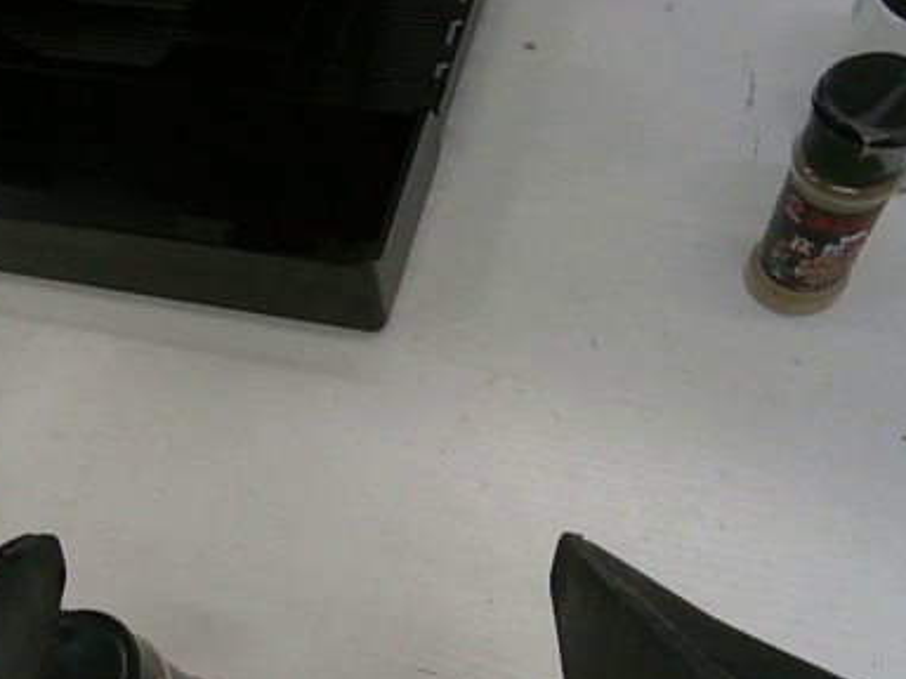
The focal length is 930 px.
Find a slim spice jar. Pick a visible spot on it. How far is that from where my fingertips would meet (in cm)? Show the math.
Where the fingertips would meet: pixel (303, 563), depth ≈ 14.9 cm
Slim spice jar: pixel (878, 102), depth ≈ 30.1 cm
Forward = object depth − fingertip depth = 30.1 − 14.9 = 15.2 cm
Right of the fingertips ≈ 18.3 cm
Down from the fingertips ≈ -13.4 cm
Total distance = √(forward² + right² + down²) = √(15.2² + 18.3² + (-13.4)²) = 27.3 cm
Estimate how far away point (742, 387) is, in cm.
38.0
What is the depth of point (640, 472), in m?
0.372
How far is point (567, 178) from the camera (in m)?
0.438
